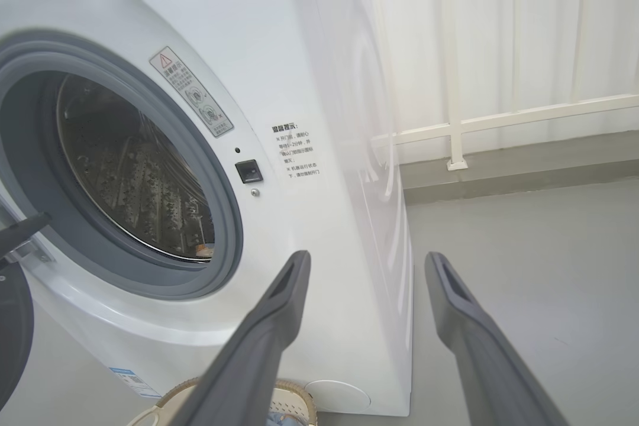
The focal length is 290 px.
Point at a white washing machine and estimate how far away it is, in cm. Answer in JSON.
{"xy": [184, 116], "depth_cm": 27.2}
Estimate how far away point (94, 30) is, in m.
0.235
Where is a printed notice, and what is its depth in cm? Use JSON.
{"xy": [297, 154], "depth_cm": 24.8}
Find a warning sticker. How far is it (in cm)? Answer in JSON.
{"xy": [166, 63], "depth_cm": 24.2}
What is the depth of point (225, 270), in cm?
36.8
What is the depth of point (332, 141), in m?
0.240
